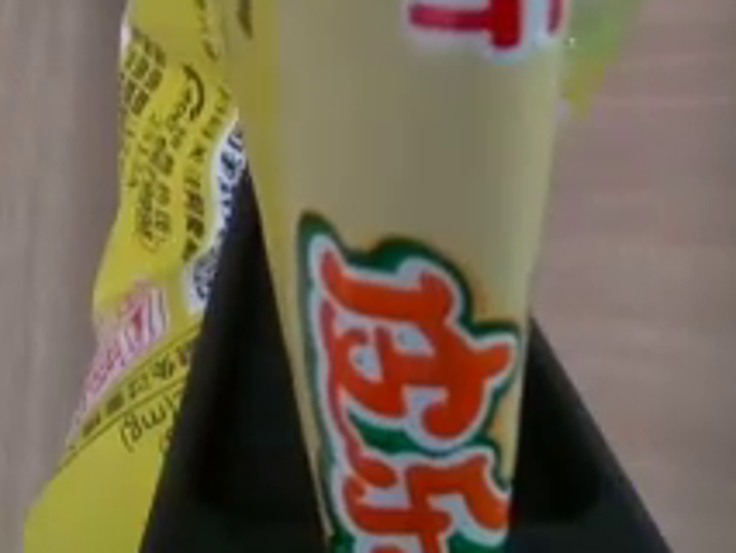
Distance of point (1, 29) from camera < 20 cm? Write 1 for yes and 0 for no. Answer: 0
